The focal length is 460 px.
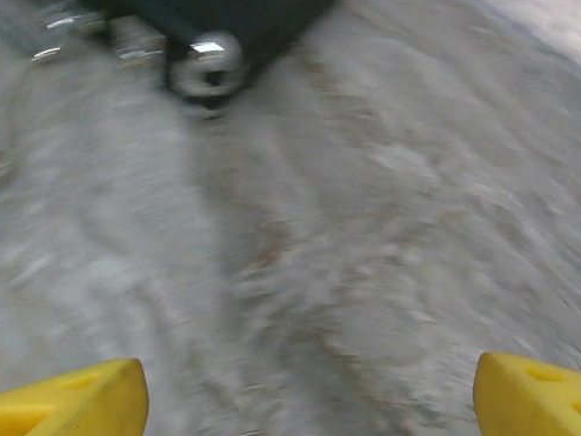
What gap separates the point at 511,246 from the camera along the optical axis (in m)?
0.319

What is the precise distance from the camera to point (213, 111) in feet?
0.959

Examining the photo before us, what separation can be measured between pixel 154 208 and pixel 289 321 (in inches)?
3.93

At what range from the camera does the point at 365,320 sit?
0.875 feet

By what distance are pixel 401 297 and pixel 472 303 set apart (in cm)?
5.0

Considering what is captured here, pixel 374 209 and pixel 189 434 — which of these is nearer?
pixel 189 434

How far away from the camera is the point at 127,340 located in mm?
230

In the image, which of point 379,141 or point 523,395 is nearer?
point 523,395

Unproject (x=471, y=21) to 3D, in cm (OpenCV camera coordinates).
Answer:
(17.6, -19.2, 43.4)

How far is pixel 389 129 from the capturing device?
341mm

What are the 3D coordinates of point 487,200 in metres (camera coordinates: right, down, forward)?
(0.146, -0.013, 0.334)

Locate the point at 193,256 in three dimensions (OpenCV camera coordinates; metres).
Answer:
(-0.054, 0.021, 0.258)

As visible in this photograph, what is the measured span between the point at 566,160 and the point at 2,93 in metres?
0.418

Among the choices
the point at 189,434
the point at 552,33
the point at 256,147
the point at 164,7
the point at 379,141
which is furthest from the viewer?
the point at 552,33

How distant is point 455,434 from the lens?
9.83 inches

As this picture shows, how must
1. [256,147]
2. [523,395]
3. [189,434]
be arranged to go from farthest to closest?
[256,147] → [189,434] → [523,395]

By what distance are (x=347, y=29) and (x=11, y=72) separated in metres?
0.250

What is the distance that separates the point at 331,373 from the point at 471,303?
0.106m

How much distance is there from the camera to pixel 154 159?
0.916 ft

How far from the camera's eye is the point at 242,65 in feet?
0.900

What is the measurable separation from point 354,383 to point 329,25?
0.282m

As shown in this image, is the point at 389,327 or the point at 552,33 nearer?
the point at 389,327

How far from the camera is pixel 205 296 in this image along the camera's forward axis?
0.250m
